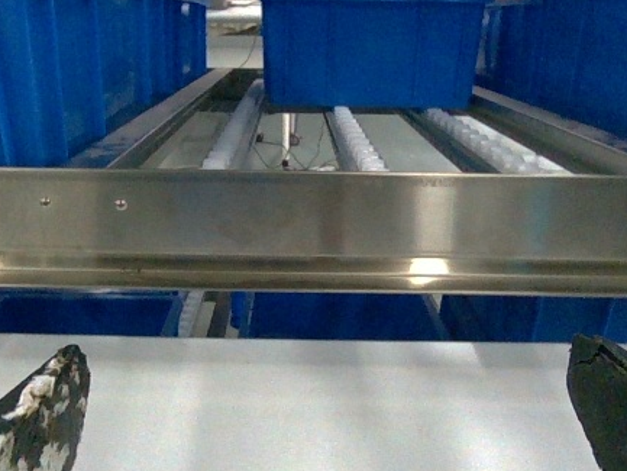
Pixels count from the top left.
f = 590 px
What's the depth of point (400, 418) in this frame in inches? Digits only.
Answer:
18.0
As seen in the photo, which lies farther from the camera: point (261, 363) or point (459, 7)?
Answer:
point (459, 7)
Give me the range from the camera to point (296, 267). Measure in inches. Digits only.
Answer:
18.1
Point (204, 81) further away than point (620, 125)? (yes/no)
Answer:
Yes
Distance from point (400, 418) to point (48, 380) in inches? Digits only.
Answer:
16.0
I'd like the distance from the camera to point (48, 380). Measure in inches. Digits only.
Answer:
3.2
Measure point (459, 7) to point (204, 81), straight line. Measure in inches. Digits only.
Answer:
16.6
